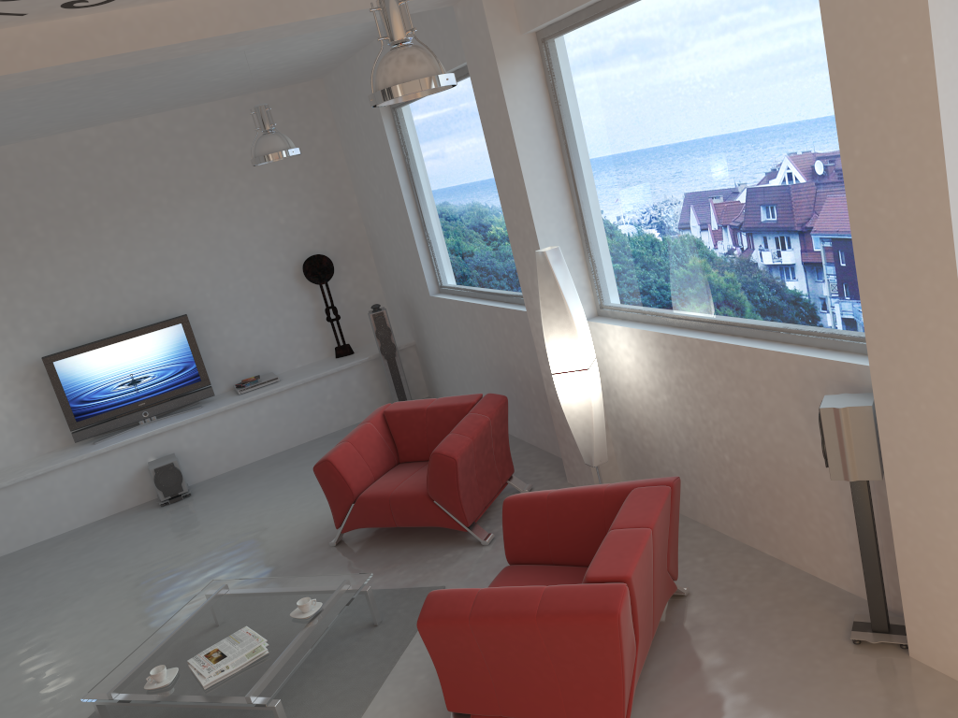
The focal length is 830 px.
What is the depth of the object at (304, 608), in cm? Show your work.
Opposite edges: (289, 615), (322, 603)
Physical span ≈ 18.9 cm
Span in pixels = √((322 − 289)² + (615 − 603)²) = 35 px
Distance from the camera = focal length × physical span / span in pixels = 830 × 18.9 / 35 = 448.2 cm
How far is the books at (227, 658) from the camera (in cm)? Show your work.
Opposite edges: (196, 677), (264, 638)
Physical span ≈ 40.4 cm
Span in pixels = √((264 − 196)² + (677 − 638)²) = 78 px
Distance from the camera = focal length × physical span / span in pixels = 830 × 40.4 / 78 = 429.9 cm
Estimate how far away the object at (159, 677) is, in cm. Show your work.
Opposite edges: (144, 688), (178, 668)
Physical span ≈ 20.0 cm
Span in pixels = √((178 − 144)² + (688 − 668)²) = 39 px
Distance from the camera = focal length × physical span / span in pixels = 830 × 20.0 / 39 = 425.6 cm
